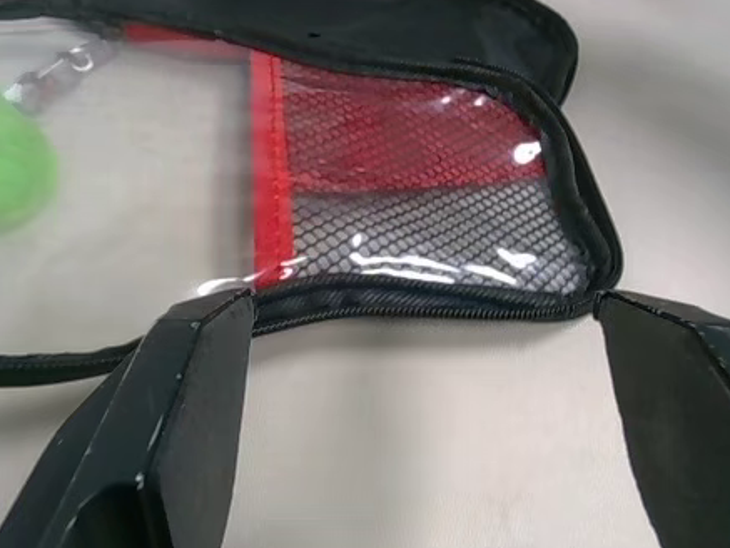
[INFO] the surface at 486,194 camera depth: 0.235 m
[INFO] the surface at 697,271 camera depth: 0.233 m
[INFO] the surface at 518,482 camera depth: 0.168 m
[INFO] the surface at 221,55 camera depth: 0.261 m
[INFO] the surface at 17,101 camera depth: 0.226 m
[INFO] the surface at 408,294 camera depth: 0.185 m
